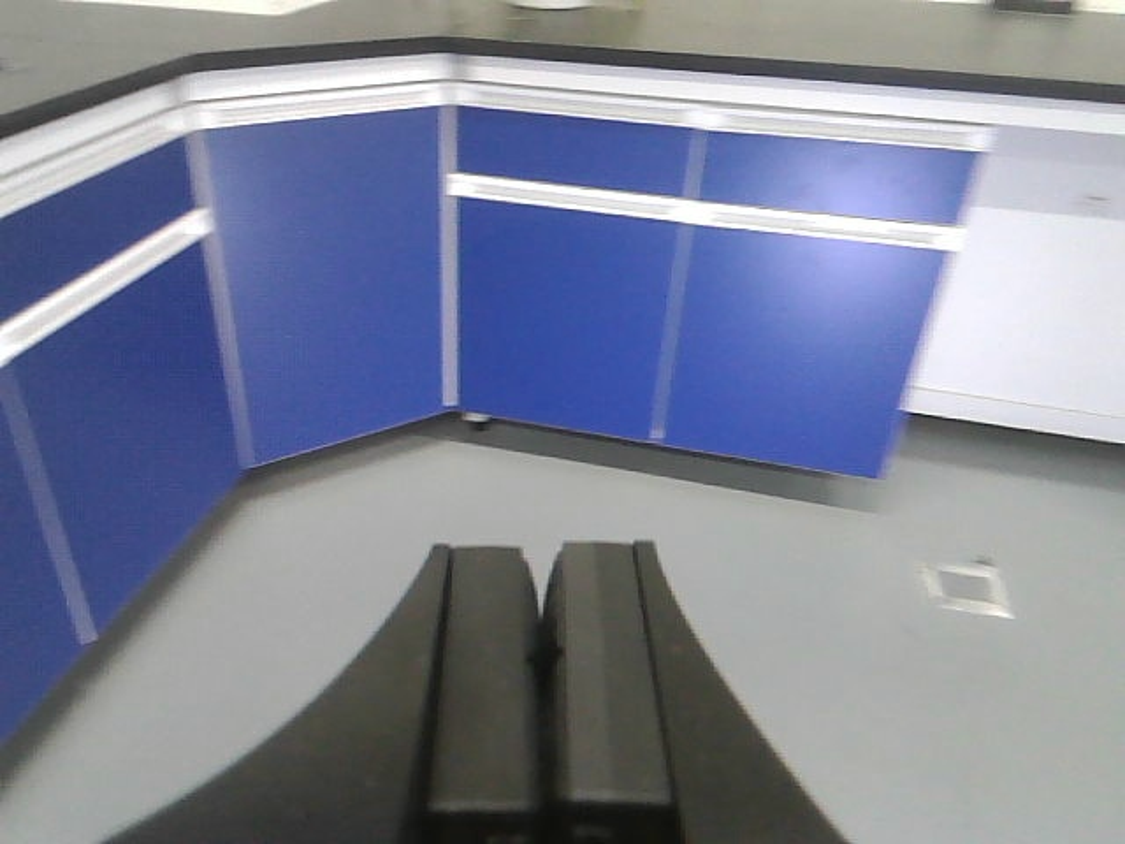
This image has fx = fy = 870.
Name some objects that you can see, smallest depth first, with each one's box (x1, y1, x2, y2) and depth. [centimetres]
black object: [543, 543, 679, 844], 7.9 cm
black object: [425, 549, 540, 844], 8.0 cm
blue cabinet: [0, 141, 193, 320], 96.0 cm
blue cabinet: [12, 246, 239, 628], 113.5 cm
blue cabinet: [701, 132, 976, 223], 125.8 cm
blue cabinet: [459, 107, 691, 195], 132.5 cm
blue cabinet: [207, 109, 443, 462], 133.0 cm
blue cabinet: [666, 229, 944, 477], 141.7 cm
blue cabinet: [461, 200, 677, 440], 146.7 cm

